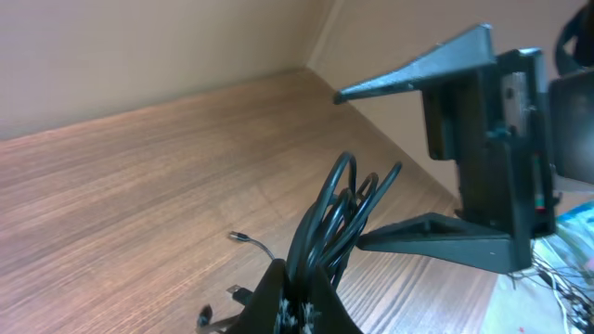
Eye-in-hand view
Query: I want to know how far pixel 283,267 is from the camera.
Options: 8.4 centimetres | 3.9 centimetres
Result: 8.4 centimetres
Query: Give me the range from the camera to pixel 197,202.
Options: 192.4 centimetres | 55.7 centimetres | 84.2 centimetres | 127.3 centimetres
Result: 55.7 centimetres
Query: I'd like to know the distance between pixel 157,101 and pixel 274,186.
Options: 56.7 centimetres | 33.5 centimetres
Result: 33.5 centimetres
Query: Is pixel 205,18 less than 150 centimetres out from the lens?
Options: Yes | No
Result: Yes
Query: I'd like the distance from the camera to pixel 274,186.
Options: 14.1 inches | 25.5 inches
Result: 25.5 inches
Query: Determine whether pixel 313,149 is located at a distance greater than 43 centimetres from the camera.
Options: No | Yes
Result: Yes
